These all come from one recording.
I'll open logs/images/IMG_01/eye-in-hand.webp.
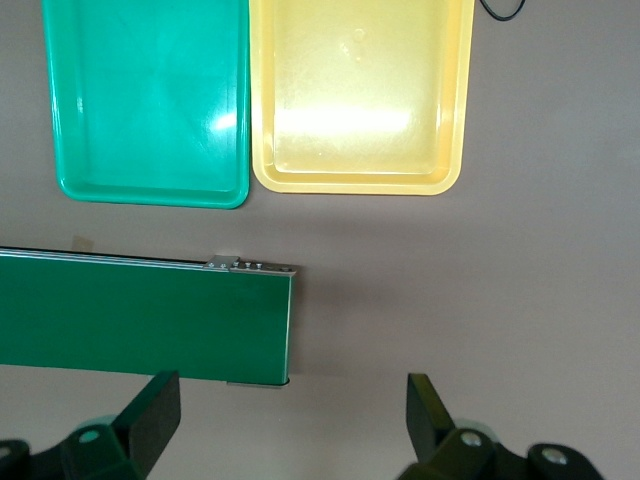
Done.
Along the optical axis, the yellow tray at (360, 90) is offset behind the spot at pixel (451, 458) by 15.8 in.
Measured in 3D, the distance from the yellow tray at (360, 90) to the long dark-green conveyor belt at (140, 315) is 15.9 in.
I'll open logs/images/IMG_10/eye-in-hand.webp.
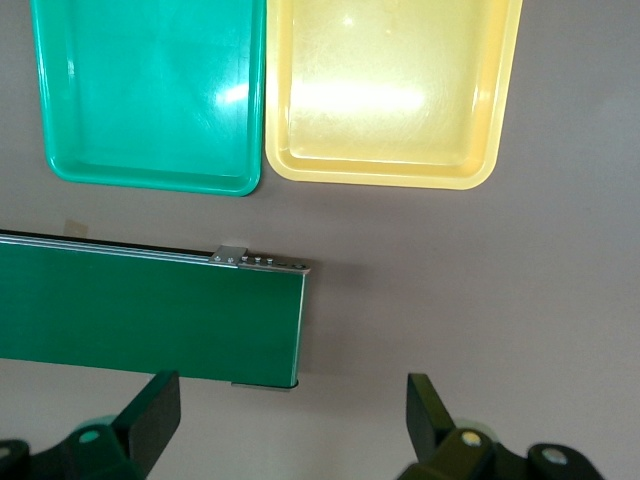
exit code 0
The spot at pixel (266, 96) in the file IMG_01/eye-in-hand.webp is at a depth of 19.2 in.
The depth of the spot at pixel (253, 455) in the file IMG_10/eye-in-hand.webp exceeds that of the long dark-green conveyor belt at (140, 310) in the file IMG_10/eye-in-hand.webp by 5.3 in.
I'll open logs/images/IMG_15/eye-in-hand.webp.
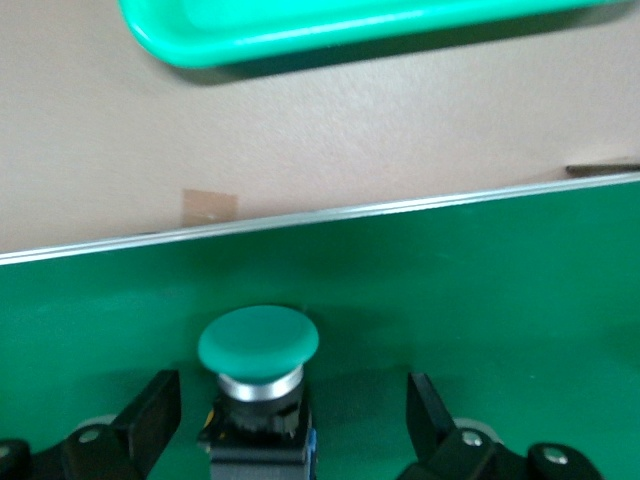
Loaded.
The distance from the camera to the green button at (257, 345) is 5.1 in.
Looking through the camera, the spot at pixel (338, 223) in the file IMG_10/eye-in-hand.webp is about 19.3 in away.
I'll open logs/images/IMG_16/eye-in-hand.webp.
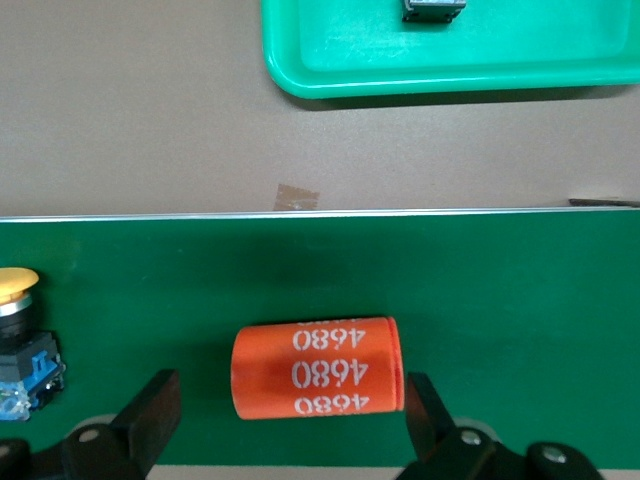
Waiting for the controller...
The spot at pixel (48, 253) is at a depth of 8.4 in.
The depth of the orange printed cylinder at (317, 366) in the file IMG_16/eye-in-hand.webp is 7.2 in.
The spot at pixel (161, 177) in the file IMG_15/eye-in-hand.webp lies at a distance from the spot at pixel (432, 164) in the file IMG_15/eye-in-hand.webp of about 5.6 in.
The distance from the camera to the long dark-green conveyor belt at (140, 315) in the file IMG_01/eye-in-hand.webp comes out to 19.3 in.
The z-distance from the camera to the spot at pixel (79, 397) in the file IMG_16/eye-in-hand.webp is 8.9 in.
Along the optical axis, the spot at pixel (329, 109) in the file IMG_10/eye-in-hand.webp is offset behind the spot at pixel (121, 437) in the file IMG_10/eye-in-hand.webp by 13.5 in.
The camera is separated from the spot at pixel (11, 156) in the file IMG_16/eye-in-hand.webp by 10.9 in.
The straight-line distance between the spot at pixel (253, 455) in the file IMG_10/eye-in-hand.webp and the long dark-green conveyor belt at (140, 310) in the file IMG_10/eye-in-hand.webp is 11.8 in.
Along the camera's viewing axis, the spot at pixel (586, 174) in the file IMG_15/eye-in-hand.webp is 7.9 in out.
